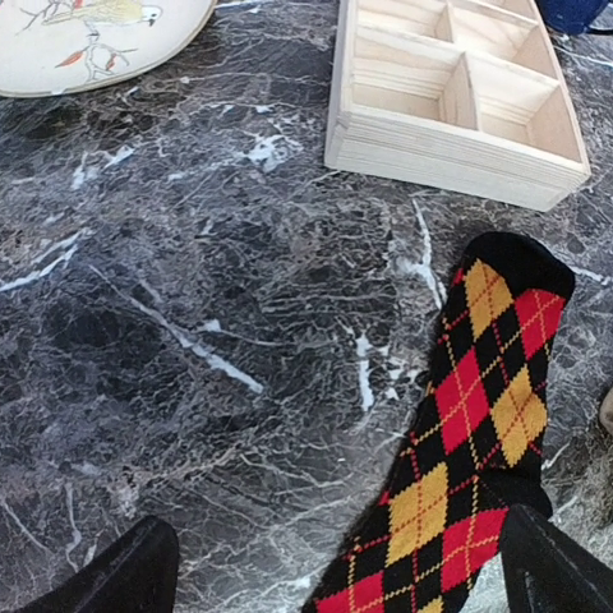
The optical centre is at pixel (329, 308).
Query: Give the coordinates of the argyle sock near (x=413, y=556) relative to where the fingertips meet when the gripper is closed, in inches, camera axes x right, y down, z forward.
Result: (1.6, 2.9, 4.1)
